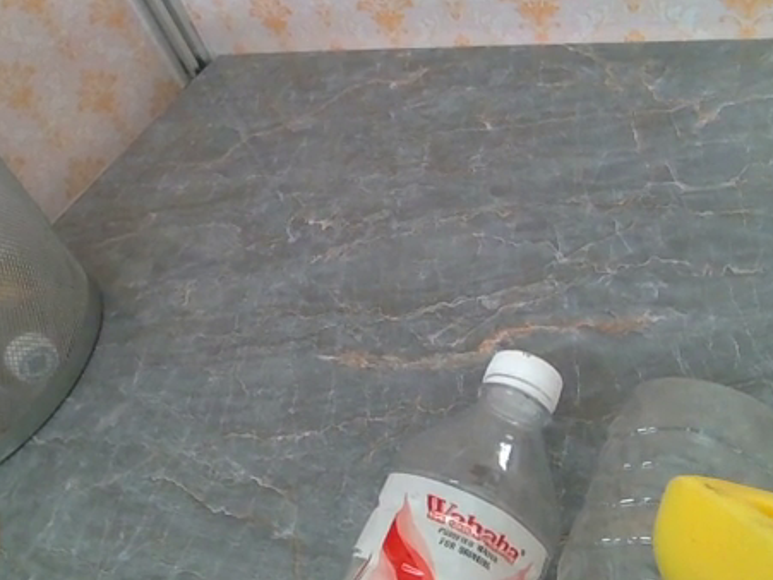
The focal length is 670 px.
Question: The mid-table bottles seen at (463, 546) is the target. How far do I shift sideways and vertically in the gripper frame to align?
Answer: Right by 5 centimetres, down by 12 centimetres

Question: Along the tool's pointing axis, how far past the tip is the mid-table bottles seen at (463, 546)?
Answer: 9 centimetres

